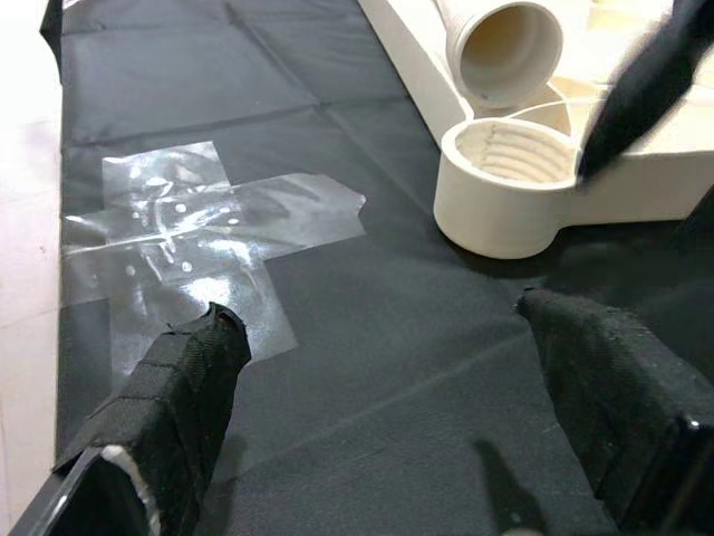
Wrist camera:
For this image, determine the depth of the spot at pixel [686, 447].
5.9 centimetres from the camera.
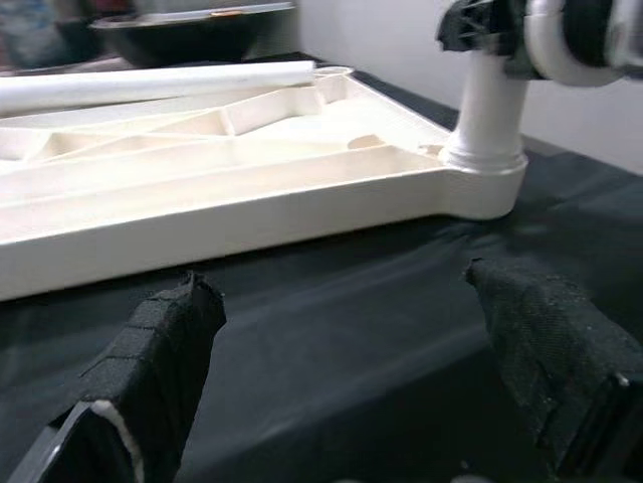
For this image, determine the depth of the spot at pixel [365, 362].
19.7 centimetres from the camera.
